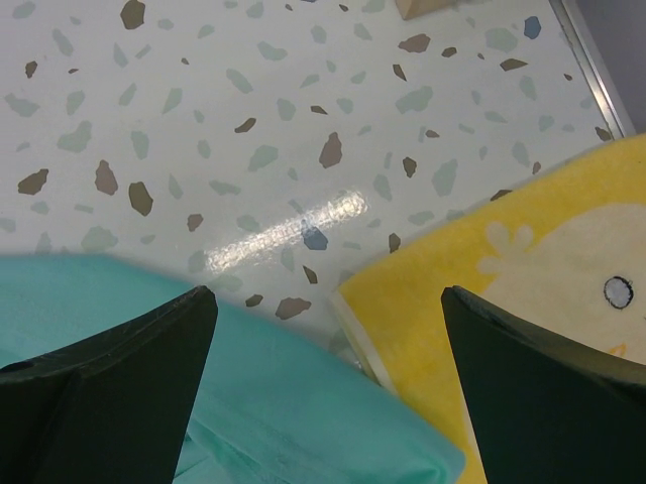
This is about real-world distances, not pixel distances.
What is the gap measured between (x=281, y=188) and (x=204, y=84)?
3.08 inches

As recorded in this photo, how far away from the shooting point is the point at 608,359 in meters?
0.08

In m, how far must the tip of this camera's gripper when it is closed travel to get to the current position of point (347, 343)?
0.09

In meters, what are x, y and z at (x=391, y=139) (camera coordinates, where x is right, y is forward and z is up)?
(0.037, 0.245, 0.067)

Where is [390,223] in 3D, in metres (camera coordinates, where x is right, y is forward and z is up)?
(0.036, 0.242, 0.015)

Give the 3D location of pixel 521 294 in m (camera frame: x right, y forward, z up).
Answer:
(0.114, 0.237, -0.028)

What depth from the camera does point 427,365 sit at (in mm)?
228

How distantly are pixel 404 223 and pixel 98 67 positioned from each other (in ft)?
0.67

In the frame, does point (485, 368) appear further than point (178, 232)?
No

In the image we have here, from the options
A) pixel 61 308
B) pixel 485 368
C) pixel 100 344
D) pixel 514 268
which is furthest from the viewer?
pixel 514 268

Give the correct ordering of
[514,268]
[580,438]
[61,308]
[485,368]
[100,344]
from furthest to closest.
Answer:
[514,268] > [61,308] > [485,368] > [100,344] > [580,438]

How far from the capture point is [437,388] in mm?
228

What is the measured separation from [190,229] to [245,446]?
4.87 inches

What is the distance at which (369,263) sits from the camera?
0.24m

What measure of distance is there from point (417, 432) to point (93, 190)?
0.750ft

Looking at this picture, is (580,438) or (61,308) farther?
(61,308)

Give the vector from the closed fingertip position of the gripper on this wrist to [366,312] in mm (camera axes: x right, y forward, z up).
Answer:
(21, 73, -18)

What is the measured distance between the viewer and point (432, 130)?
0.812 ft

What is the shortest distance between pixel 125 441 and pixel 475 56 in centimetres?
27.3

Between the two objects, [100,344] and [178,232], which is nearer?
[100,344]

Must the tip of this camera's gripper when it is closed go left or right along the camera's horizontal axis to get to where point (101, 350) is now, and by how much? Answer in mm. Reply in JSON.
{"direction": "left", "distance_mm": 48}

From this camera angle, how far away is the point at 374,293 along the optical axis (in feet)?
0.74

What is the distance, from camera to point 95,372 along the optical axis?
0.07 metres

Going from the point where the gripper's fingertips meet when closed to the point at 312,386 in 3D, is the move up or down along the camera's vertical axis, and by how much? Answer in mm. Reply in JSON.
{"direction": "down", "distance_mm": 58}

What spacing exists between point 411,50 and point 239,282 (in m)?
0.18

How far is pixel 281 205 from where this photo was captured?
23.7 centimetres

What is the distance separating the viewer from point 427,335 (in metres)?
0.23
